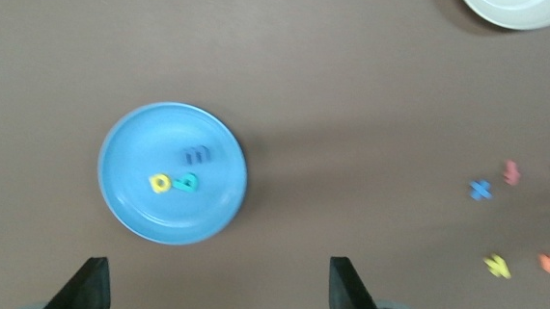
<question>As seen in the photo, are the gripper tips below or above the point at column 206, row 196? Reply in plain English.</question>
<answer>The gripper tips appear below the point at column 206, row 196 in the photo.</answer>
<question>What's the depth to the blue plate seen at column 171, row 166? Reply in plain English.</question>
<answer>The depth is 52.2 cm.</answer>
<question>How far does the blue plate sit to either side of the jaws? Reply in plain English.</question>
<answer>Roughly 9.2 cm to the left for the blue plate.</answer>
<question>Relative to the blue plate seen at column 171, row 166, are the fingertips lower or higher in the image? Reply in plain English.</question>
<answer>In the image, the fingertips appear lower than the blue plate seen at column 171, row 166.</answer>
